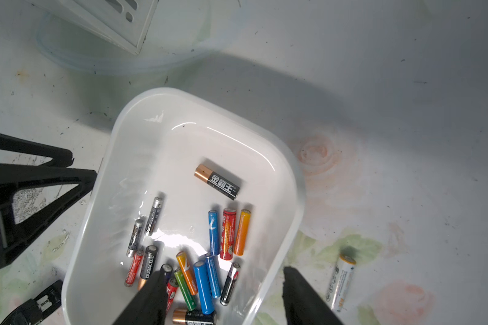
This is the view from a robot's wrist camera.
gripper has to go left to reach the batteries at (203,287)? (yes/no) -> Yes
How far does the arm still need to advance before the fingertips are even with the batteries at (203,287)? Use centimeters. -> Measured along the approach axis, the fingertips are short of the batteries at (203,287) by 7.9 cm.
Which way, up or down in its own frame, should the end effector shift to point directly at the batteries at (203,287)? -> To aim directly at the batteries at (203,287), the end effector must shift, in its own frame, down.
